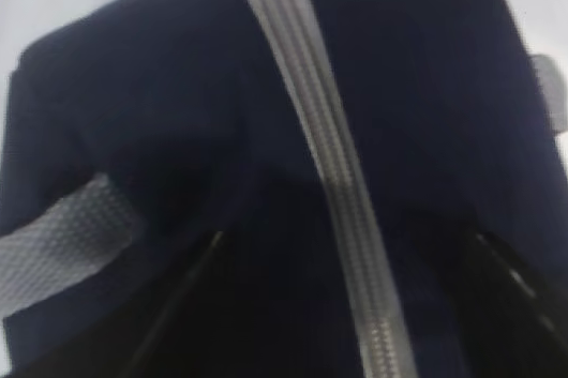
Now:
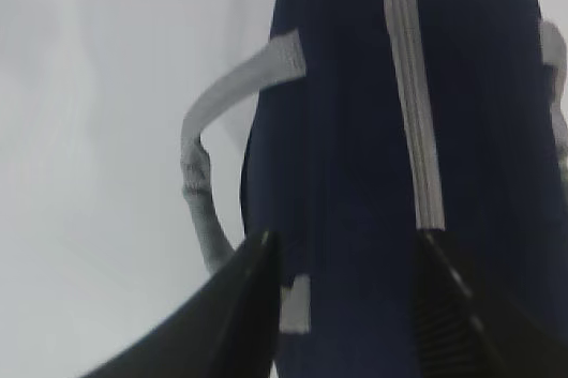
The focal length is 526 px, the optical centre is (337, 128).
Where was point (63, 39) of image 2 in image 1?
out of view
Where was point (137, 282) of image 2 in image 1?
out of view
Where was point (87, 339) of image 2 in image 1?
out of view
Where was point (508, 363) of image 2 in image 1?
on the gripper
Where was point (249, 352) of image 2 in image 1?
on the gripper
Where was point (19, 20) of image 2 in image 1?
out of view
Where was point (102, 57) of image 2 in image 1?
out of view
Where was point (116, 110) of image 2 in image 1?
out of view
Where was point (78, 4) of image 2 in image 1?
out of view
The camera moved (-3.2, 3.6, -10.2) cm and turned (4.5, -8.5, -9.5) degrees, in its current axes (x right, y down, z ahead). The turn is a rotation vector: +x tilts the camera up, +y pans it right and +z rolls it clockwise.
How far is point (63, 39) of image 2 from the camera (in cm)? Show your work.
Match in image 1: out of view, so can't triangulate
Depth ≈ 39.5 cm
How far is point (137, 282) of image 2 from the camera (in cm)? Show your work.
Match in image 1: out of view, so can't triangulate
Depth ≈ 36.8 cm
